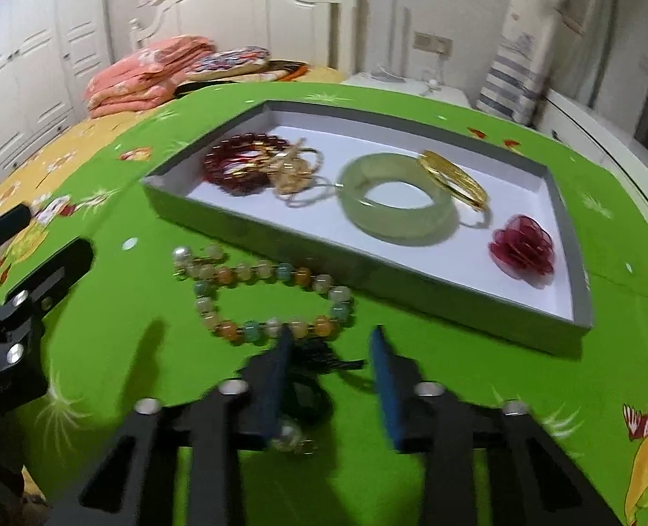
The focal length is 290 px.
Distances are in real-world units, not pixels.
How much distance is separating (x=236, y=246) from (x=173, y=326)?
0.202ft

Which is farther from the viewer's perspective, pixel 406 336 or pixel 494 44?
pixel 494 44

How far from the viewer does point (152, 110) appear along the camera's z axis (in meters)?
0.99

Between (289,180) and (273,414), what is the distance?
16.4 cm

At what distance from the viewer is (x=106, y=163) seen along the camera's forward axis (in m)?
0.28

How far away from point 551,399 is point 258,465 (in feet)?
0.47

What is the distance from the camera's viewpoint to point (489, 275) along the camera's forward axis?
151mm

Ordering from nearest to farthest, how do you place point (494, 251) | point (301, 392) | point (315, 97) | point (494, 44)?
point (301, 392), point (494, 251), point (315, 97), point (494, 44)

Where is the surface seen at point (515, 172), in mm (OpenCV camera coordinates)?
(171, -82, 207)

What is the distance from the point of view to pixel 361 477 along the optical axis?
9.0cm

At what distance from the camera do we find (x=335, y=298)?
0.14 meters

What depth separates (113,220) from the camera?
0.20 m

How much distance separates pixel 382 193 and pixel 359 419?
5.94 inches

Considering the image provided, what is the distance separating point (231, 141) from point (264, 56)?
41.21 inches

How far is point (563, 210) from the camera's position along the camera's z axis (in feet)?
0.50

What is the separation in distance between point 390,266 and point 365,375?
0.162 feet

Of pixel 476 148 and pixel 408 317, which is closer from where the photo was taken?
pixel 408 317

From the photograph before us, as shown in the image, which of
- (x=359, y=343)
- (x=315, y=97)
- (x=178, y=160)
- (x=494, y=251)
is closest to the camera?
(x=359, y=343)

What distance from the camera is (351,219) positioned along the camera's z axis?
0.18 m

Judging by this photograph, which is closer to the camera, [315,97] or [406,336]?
[406,336]

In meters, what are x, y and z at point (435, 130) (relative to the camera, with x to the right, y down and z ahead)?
(0.098, -0.118, 0.222)

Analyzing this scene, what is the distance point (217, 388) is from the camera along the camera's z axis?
7.4 centimetres

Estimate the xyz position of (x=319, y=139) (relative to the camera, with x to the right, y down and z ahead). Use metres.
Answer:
(-0.005, -0.118, 0.257)
